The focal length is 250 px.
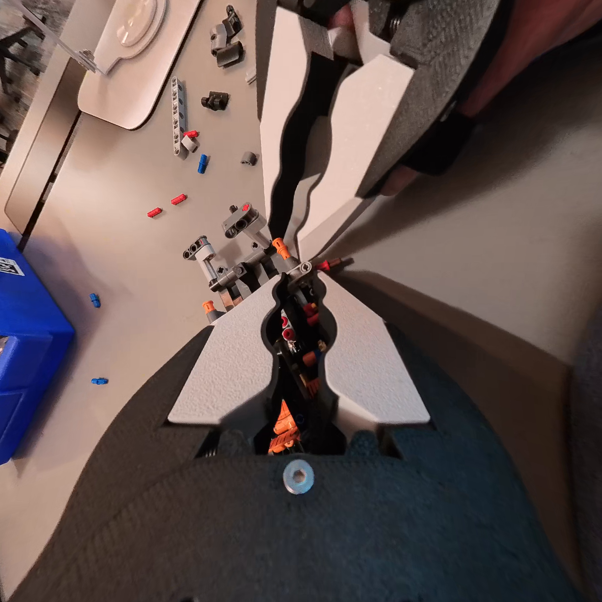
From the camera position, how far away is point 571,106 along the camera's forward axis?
0.417 ft

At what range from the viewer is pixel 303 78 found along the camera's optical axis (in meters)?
0.100

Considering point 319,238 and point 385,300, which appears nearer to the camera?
point 319,238

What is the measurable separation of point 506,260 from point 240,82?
0.824ft

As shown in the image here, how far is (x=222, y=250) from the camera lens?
208 mm

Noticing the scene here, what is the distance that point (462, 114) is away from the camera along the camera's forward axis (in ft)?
0.313

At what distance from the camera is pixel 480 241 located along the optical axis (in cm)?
13.6

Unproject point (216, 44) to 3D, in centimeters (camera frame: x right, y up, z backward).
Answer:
(-7.6, 23.2, -22.9)

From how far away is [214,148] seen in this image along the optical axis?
22.6 centimetres

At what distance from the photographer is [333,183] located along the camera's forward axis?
0.108 m

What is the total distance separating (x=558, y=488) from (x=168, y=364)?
17.2cm

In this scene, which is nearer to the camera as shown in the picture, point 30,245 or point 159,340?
point 159,340

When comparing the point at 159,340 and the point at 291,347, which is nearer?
the point at 291,347

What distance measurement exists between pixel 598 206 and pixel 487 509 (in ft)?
0.497

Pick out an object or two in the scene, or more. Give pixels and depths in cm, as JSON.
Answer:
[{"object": "grey beam", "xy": [179, 117], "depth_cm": 23.8}, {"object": "blue bin", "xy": [26, 325], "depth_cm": 23.7}, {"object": "white board", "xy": [130, 81], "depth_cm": 28.6}]

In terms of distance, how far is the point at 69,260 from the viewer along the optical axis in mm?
300

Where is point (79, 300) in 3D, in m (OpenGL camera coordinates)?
(-0.247, 0.001, -0.282)

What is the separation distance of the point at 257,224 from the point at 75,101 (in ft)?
1.329
